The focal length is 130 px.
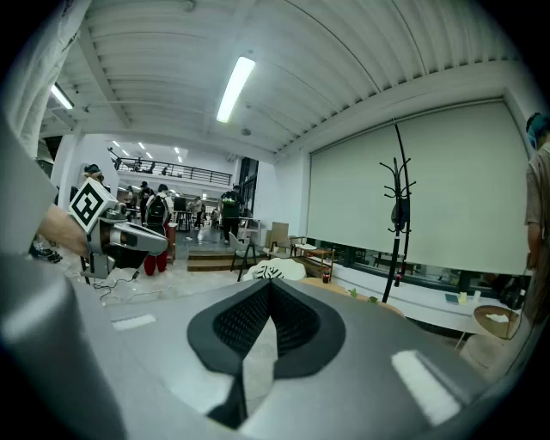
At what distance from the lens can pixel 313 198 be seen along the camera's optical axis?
2532 mm

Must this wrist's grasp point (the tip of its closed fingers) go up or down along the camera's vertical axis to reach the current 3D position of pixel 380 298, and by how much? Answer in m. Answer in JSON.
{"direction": "down", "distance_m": 0.959}

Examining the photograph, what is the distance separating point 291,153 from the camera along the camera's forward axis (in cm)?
292.6

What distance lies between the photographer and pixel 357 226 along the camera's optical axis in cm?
171.8

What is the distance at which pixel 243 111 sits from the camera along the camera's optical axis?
1.927 metres

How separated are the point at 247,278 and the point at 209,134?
3.000 metres

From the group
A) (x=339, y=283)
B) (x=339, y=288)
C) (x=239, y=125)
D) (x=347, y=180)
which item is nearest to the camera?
(x=339, y=288)

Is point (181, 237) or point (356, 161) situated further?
point (181, 237)

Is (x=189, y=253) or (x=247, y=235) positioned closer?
(x=189, y=253)

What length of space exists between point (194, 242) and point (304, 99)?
381.9 cm

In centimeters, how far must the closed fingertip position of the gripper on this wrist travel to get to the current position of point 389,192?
201.8

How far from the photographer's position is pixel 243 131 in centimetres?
197.9

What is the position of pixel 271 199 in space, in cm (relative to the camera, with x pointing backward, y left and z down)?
(-349.4, -3.0, -37.5)

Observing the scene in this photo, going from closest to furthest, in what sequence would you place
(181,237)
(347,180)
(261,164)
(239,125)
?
(347,180) → (239,125) → (181,237) → (261,164)

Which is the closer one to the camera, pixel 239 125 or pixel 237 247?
pixel 237 247

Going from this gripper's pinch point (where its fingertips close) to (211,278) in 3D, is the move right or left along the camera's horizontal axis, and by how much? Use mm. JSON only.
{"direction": "left", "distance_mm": 946}

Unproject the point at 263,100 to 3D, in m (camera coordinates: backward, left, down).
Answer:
(-1.684, 0.118, -1.793)

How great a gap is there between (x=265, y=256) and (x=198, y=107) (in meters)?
3.309

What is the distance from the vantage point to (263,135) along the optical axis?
2.646m

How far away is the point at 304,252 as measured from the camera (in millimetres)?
2319

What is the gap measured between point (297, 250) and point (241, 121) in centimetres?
268.3

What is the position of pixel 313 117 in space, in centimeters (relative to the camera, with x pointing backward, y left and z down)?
(-195.4, -75.9, -172.4)

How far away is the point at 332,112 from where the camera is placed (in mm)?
1752

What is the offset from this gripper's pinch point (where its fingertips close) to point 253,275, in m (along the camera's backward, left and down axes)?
(-1.627, 0.233, 0.826)

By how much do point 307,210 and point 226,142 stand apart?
2.418 meters

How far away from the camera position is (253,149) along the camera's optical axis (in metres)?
3.127

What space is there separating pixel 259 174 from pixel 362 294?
421.2 centimetres
